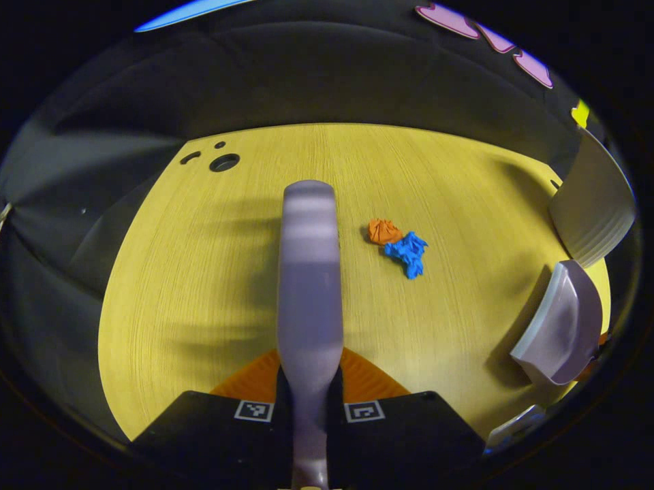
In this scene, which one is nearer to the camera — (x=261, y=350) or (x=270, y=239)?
(x=261, y=350)

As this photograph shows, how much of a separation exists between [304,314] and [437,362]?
0.156 meters

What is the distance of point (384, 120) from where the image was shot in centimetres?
35.9

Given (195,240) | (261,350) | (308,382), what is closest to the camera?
(308,382)

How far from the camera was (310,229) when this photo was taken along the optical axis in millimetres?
130

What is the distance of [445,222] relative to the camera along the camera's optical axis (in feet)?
0.813

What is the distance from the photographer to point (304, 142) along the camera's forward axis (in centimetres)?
33.3

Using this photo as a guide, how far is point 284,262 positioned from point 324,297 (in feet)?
0.104

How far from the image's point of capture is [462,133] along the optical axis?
1.213ft

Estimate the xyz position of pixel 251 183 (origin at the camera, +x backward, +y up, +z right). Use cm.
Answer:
(-27.5, 9.7, -10.2)

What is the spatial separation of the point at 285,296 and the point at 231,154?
324 mm

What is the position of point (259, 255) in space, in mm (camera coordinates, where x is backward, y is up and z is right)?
(-216, -12, -69)

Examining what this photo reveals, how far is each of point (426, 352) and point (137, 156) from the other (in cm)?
58.7

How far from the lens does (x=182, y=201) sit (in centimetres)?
26.0

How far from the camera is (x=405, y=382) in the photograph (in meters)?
0.151

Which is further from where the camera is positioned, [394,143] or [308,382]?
[394,143]

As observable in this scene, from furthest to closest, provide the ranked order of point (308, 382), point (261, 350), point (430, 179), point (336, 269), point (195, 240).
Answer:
1. point (430, 179)
2. point (195, 240)
3. point (261, 350)
4. point (336, 269)
5. point (308, 382)

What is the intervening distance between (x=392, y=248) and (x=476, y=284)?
0.384ft

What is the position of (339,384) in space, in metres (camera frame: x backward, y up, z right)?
(-0.088, -0.078, 0.008)

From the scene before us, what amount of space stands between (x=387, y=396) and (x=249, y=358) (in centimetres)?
13.3

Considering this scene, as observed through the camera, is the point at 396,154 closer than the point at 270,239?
No

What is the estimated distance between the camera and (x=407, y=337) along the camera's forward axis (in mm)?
175

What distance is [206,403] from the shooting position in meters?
0.055
